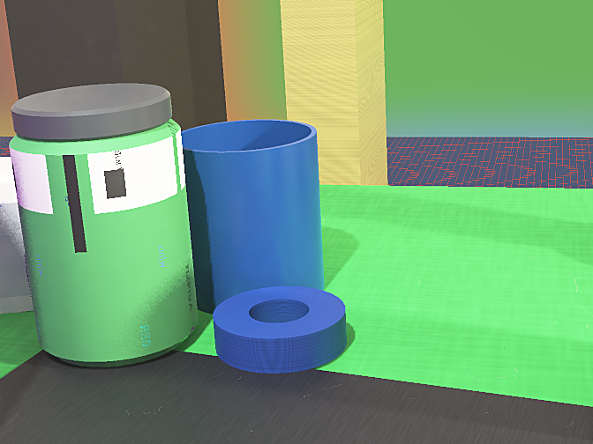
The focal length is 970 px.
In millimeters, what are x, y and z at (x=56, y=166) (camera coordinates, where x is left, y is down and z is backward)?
(115, -26, -462)

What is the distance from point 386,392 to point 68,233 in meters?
0.17

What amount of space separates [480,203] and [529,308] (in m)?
0.21

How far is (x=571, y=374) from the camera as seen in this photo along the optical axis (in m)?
0.47

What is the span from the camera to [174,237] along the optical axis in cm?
49.6

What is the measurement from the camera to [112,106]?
0.47m

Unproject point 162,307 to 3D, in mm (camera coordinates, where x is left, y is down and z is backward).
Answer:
(69, 44, -497)

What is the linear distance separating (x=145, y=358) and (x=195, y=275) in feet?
0.25

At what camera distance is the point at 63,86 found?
5.733 ft

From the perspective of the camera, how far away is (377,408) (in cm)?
44.4

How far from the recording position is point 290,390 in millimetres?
465

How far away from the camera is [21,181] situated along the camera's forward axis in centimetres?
47.9

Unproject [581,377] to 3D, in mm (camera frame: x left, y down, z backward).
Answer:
(-136, 74, -466)

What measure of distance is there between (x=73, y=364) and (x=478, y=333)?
215mm

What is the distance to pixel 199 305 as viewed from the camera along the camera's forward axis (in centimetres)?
56.8

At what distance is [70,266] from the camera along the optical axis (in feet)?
1.57
